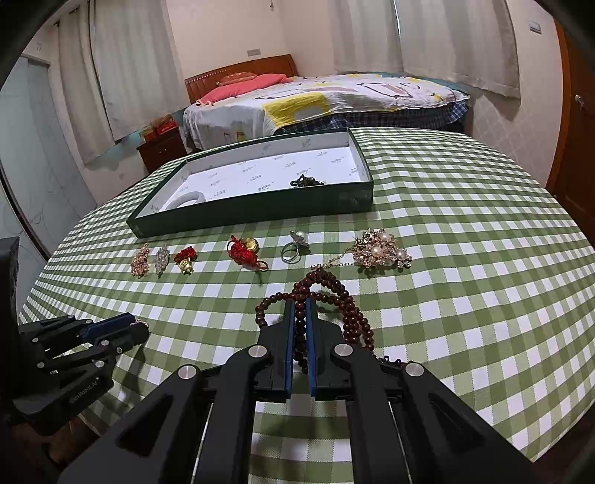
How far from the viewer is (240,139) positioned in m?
0.786

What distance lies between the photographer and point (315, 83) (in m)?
1.120

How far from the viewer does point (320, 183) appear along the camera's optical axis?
271 millimetres

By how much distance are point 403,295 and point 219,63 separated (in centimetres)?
293.7

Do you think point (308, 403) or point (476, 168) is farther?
point (476, 168)

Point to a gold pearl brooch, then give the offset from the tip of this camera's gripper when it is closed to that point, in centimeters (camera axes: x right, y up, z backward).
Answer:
[383, 251], offset (6.5, 3.5, -4.4)

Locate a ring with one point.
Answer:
(296,248)

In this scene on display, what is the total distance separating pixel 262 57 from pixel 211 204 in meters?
2.983

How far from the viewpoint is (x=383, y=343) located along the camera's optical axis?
0.432ft

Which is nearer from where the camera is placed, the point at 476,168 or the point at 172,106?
the point at 476,168

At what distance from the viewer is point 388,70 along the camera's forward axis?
52.29 inches

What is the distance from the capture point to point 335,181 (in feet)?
0.934

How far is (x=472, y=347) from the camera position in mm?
109

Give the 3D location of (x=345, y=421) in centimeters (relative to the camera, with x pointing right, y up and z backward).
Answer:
(2.5, -9.7, -10.0)

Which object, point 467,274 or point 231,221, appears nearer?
point 467,274

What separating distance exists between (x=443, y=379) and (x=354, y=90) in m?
0.938

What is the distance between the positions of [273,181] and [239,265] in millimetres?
158

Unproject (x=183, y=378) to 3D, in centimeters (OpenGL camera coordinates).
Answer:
(-3.9, -4.3, -6.0)

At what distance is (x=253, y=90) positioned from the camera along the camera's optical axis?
5.794 ft
